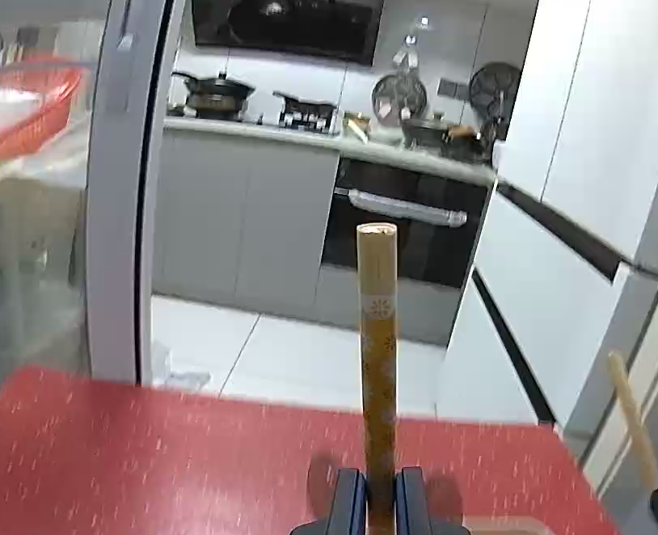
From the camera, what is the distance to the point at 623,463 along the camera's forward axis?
1.638 feet

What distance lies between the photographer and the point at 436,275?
79.05 inches

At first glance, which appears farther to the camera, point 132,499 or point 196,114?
point 196,114

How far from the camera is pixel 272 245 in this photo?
203.3cm

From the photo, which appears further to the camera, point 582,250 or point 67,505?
point 582,250

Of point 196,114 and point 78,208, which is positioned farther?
point 196,114

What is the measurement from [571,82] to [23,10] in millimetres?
977

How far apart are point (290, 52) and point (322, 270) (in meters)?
1.08

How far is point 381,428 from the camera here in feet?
0.34

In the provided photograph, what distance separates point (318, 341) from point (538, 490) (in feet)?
5.00

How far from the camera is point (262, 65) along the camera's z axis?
228.0cm

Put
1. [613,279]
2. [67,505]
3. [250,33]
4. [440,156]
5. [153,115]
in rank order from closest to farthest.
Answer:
[67,505] → [153,115] → [613,279] → [440,156] → [250,33]

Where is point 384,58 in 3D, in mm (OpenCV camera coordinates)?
(238, -1007, 2231)

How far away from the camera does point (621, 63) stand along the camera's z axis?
685 millimetres

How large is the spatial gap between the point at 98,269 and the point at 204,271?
1.57m

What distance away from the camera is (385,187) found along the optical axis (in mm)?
1919

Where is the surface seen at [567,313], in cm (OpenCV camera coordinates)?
(39.2, 6.8, 75.7)

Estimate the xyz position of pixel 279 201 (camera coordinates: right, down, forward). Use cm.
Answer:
(-19.9, -26.4, 197.5)

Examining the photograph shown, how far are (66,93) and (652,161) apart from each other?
2.526 ft

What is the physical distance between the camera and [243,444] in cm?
52.2

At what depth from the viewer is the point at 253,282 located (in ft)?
6.88

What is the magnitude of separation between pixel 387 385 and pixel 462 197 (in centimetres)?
189.8

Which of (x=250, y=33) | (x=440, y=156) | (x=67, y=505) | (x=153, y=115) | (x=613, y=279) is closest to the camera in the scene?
(x=67, y=505)
